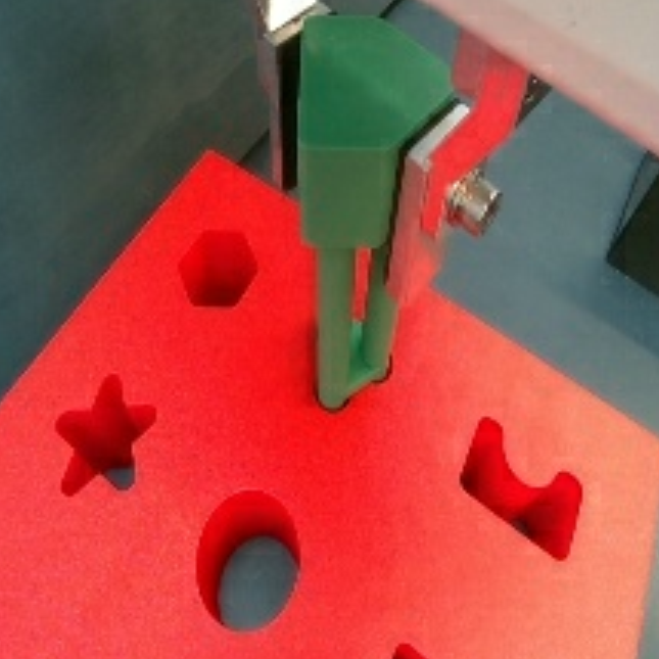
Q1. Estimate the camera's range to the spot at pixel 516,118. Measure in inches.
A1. The spot at pixel 516,118 sits about 3.8 in away.

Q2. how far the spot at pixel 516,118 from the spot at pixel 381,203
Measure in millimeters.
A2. They're about 33 mm apart.

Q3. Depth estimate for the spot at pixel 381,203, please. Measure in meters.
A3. I'd estimate 0.116 m.

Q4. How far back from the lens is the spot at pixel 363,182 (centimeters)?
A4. That's 11.3 cm.

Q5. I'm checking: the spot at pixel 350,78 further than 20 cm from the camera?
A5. No

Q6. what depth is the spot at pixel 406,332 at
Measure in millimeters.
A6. I'd say 205 mm.

